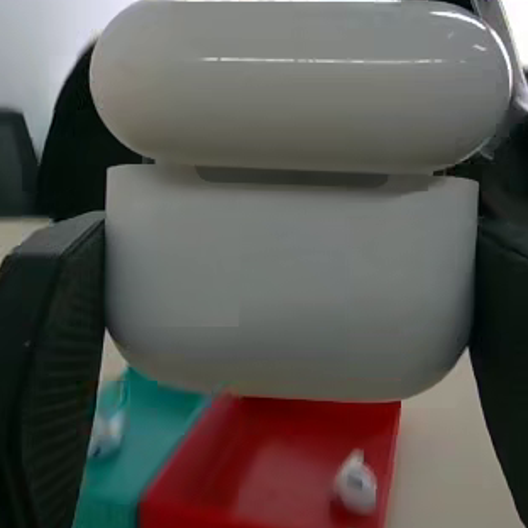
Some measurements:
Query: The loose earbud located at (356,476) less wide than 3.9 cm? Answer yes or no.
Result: yes
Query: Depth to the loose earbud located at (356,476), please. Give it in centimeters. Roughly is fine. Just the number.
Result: 27
